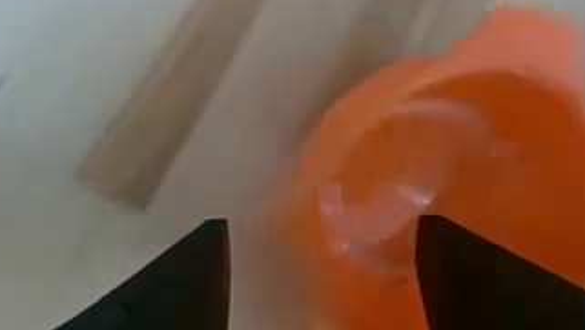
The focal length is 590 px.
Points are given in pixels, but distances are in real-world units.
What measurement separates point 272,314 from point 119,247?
3.6 cm

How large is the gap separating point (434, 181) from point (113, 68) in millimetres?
67

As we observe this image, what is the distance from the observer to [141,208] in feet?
0.375

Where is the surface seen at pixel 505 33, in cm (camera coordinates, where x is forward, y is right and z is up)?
(10.5, 3.8, 2.3)

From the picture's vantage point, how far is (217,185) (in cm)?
11.8

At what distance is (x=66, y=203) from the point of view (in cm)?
11.0

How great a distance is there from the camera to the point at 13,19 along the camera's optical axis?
0.102m

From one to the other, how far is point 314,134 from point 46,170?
53 millimetres

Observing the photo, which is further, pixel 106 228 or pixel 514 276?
pixel 106 228

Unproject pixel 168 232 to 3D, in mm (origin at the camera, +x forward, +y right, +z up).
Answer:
(117, -25, -13)

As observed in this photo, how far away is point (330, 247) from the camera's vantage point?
11.7 cm

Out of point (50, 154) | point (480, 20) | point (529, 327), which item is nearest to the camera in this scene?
point (529, 327)

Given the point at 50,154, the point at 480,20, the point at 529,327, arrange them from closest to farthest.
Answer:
the point at 529,327, the point at 50,154, the point at 480,20

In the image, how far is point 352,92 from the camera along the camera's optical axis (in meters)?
0.124

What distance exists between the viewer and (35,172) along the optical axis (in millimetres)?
107

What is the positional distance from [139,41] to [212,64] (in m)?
0.015

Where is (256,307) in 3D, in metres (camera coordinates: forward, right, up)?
(0.125, -0.008, -0.030)

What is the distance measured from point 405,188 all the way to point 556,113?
0.102 ft

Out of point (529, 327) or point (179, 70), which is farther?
point (179, 70)

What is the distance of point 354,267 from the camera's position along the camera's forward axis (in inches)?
4.67

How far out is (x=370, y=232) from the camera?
12.0 cm

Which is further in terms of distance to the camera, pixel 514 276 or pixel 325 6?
pixel 325 6
